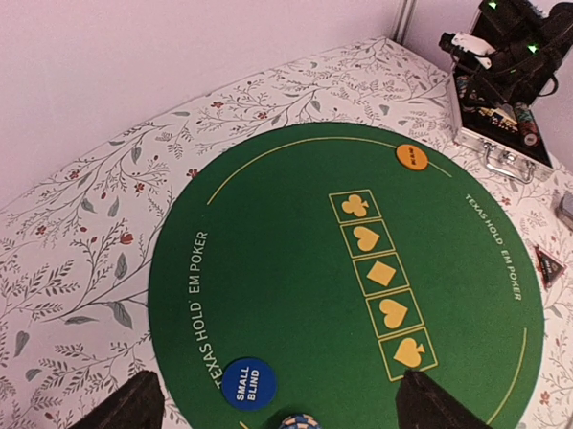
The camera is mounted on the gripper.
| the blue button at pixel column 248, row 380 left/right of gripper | left |
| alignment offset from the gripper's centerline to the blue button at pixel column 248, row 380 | left 0.03 m / down 0.15 m |
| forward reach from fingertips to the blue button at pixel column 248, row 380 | 0.12 m |
